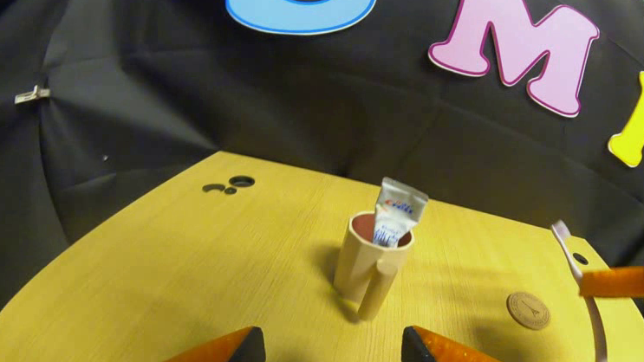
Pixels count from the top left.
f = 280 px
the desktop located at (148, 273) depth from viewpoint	26.8 centimeters
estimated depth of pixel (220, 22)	45.0 centimeters
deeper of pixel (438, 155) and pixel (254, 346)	Pixel (438, 155)
